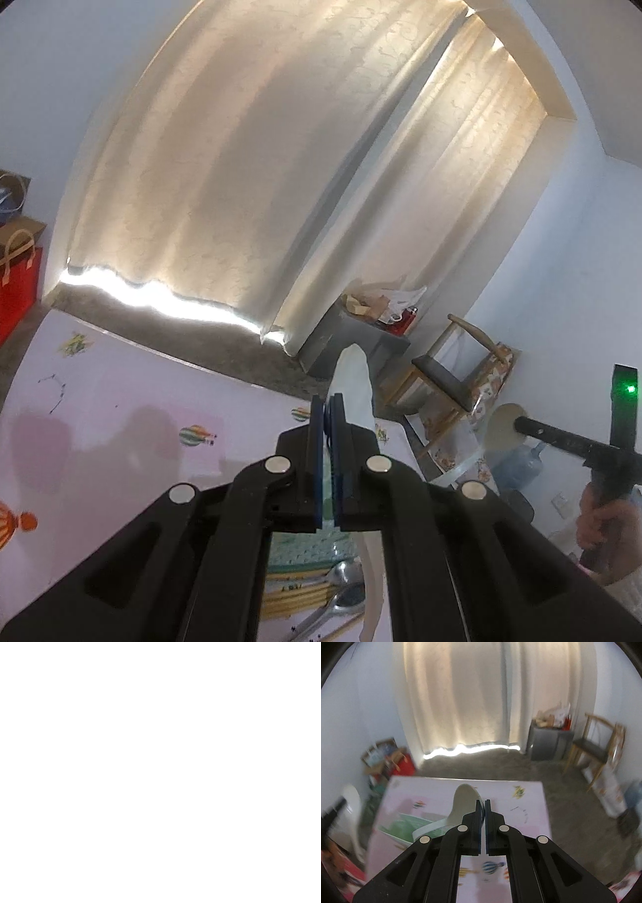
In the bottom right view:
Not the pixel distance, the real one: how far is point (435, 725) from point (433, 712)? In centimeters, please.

around 18.4 cm

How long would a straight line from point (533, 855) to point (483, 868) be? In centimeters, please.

around 29.5 cm

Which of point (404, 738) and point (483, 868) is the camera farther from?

point (404, 738)

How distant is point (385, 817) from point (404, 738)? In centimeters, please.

around 107.7 cm

